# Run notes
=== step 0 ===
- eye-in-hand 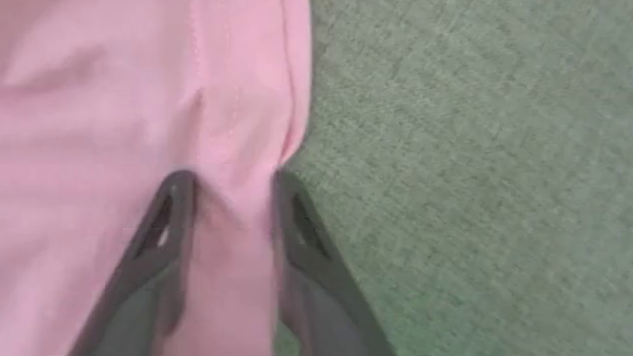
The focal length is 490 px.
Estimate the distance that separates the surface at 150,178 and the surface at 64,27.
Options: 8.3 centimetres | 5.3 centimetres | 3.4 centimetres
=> 3.4 centimetres
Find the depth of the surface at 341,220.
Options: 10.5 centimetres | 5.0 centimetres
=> 10.5 centimetres
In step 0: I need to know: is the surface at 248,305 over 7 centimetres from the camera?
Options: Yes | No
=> Yes
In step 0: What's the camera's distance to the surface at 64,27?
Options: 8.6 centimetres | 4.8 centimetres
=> 8.6 centimetres
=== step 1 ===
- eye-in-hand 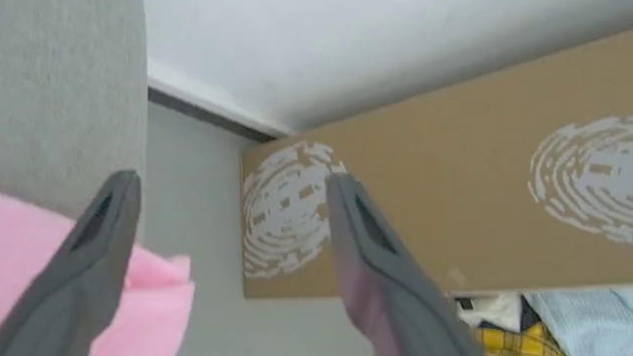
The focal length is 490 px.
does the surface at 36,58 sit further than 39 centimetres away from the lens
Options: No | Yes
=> No
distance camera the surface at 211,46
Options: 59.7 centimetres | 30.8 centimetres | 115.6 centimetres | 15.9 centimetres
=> 59.7 centimetres
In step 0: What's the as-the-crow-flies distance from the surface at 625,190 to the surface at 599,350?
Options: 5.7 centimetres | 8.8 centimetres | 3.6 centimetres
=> 3.6 centimetres
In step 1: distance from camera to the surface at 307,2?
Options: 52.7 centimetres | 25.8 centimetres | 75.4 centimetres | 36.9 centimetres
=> 52.7 centimetres
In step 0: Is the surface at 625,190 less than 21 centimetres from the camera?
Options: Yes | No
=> Yes
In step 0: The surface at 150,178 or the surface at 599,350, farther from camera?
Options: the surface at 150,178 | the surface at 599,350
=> the surface at 599,350
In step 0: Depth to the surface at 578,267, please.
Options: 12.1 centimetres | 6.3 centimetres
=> 12.1 centimetres
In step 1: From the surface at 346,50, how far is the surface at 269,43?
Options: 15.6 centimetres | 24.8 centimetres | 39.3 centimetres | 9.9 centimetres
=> 9.9 centimetres
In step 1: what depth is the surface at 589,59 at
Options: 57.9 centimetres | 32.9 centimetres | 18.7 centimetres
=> 57.9 centimetres
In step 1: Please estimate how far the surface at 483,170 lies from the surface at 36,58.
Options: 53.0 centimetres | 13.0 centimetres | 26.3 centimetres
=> 53.0 centimetres
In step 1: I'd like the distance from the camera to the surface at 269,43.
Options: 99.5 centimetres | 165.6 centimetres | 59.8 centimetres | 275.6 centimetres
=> 59.8 centimetres
